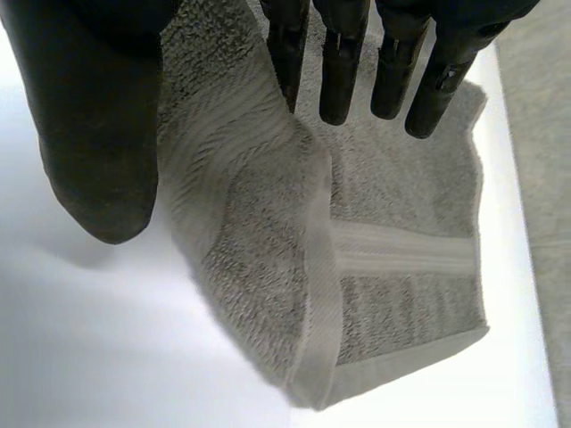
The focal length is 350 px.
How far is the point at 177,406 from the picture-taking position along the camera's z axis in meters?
0.184

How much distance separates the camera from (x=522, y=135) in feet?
2.198

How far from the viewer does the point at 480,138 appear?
0.558 metres

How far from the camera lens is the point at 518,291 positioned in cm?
51.6

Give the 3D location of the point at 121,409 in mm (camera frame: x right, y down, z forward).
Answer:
(-78, 97, 170)

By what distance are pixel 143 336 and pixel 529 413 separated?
505 millimetres

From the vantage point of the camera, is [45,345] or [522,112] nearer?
[45,345]

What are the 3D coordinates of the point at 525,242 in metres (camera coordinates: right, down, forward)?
(0.408, 0.052, 0.586)

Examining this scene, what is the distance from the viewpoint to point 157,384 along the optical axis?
0.181m

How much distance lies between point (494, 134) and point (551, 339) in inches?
13.56

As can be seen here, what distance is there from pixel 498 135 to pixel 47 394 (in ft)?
2.362

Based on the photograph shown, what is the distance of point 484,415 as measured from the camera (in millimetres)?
372

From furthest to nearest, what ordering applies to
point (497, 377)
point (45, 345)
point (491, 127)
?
point (491, 127) > point (497, 377) > point (45, 345)

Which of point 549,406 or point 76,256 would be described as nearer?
point 76,256

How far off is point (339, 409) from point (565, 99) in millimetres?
706

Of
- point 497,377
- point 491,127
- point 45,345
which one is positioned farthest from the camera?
point 491,127

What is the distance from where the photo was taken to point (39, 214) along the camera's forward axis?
0.552 ft

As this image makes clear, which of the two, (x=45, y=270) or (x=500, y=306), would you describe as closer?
(x=45, y=270)

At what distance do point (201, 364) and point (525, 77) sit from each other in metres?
0.823

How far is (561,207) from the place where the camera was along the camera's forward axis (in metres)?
0.584

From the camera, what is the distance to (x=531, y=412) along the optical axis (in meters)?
0.448

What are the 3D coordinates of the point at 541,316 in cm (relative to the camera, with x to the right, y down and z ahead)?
(41.0, 16.7, 55.2)

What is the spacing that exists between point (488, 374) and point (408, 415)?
0.535 ft
